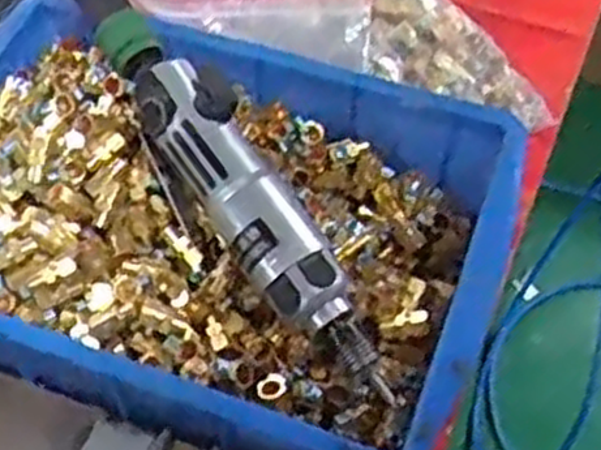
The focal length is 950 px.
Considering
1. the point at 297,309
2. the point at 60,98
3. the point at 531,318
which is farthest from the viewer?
the point at 531,318

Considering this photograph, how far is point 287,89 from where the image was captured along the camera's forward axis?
1.739ft

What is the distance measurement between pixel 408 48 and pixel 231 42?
0.336ft

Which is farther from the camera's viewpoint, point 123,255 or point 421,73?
point 421,73

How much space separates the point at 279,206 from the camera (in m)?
0.45

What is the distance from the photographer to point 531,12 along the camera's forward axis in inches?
31.38

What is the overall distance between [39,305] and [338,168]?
0.583 ft

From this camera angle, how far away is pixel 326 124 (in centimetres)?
53.9

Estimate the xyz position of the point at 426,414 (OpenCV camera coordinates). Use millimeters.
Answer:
(53, 80, 404)

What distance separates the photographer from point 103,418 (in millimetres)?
466

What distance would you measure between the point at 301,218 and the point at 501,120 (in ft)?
0.40

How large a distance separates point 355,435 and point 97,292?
5.54 inches

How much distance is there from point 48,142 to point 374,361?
0.20 meters

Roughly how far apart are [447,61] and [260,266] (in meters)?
0.18

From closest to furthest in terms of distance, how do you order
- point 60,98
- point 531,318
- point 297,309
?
point 297,309 < point 60,98 < point 531,318

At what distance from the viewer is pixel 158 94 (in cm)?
46.1

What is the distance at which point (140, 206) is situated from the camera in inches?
18.88

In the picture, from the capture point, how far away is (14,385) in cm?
47.6

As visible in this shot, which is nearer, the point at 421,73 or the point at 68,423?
the point at 68,423

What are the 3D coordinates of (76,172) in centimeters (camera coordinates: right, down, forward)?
(-11.5, -2.7, 48.2)

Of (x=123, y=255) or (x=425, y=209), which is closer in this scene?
(x=123, y=255)

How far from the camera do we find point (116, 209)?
1.554ft

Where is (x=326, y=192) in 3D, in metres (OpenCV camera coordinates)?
(0.014, -0.018, 0.529)
